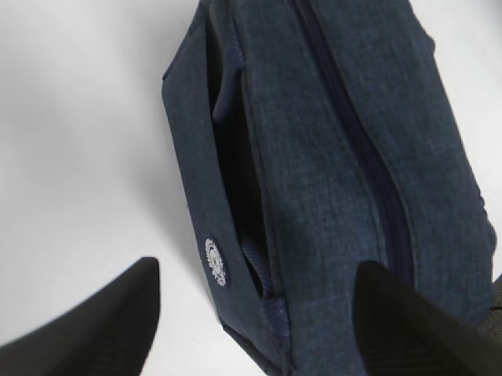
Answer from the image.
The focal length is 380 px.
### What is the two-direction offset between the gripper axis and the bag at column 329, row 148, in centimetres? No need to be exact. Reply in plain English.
To line the gripper up with the bag at column 329, row 148 in its own frame, it should move 3 centimetres to the right and 4 centimetres up.

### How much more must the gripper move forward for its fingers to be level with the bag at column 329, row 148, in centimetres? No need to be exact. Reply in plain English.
The remaining forward travel before the fingers are even with the bag at column 329, row 148 is 3 centimetres.

